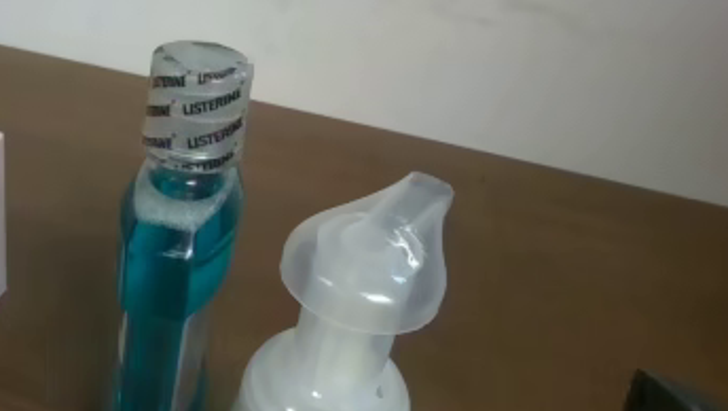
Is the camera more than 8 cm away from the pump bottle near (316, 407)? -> Yes
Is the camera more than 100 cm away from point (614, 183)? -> No
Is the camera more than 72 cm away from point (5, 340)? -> No
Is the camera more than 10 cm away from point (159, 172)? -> Yes
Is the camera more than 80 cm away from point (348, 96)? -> No
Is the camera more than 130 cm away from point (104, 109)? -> No
